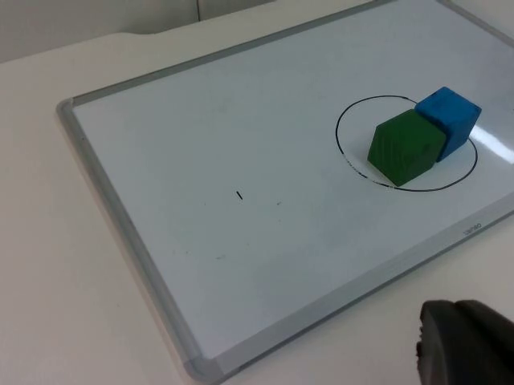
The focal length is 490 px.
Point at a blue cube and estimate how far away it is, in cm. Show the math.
Location: (450, 118)
Edge pixels: (432, 94), (464, 143)
Apparent size = √((464 - 432)² + (143 - 94)²) = 59 px
True size ≈ 6.6 cm
Distance from the camera = focal length × true size / apparent size = 490 × 6.6 / 59 = 54.8 cm
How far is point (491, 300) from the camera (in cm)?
43.3
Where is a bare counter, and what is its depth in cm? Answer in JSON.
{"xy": [48, 241], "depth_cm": 46.8}
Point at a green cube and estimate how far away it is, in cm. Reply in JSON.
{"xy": [407, 147], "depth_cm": 47.8}
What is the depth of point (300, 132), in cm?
56.5
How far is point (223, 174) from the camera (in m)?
0.523
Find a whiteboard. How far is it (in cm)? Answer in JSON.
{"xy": [241, 128], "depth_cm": 57.0}
